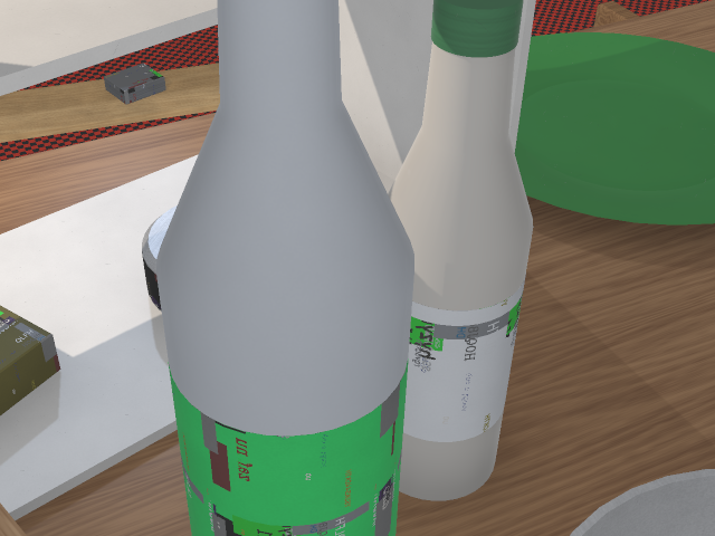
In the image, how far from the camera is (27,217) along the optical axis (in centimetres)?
62.0

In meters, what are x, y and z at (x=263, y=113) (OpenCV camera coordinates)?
(-0.023, -0.038, 0.243)

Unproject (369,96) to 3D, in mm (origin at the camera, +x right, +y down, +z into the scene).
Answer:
(7, -110, 633)

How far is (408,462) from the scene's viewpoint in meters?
0.442

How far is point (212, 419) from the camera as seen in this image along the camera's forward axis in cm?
28.7

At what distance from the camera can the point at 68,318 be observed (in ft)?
1.756

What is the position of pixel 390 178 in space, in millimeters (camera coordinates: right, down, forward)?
(22, -59, 651)

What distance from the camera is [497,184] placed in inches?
14.22

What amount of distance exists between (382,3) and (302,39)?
370 mm

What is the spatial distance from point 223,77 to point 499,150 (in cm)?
14.1

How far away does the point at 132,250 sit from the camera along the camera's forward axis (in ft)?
1.917

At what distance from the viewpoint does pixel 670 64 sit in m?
0.775

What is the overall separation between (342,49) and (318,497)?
1.293 feet

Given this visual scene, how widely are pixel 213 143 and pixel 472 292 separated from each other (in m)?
0.150

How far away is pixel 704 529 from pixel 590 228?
11.23 inches

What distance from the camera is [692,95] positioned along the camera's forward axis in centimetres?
75.0

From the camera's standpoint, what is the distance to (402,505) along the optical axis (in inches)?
17.74
